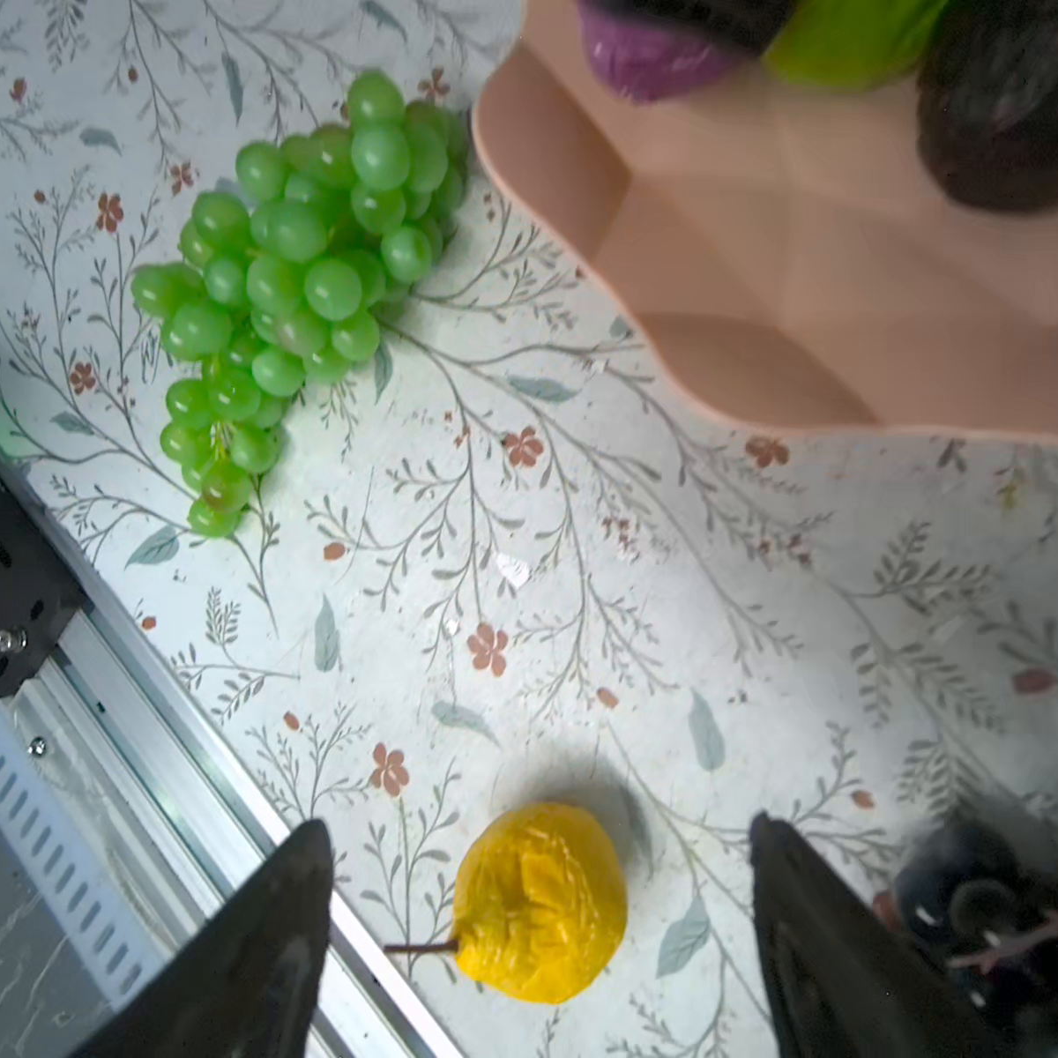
If a robot misplaced the dark wrinkled avocado onto the yellow fruit at (538,897)'s location, which direction in the image fixes it, right or left?
right
If the dark wrinkled avocado were pushed sideways until it fit snugly against the yellow fruit at (538,897), which way would it travel in the photo, right or left?
left
If only the right half of the picture were kept, would the part of the fruit bowl at (826,299) be cropped out?
no
Turned upside down by a half turn, would the image show the fruit bowl at (826,299) in its right half?
no
If the picture were flipped upside down, would the dark wrinkled avocado be below the yellow fruit at (538,897)?
yes
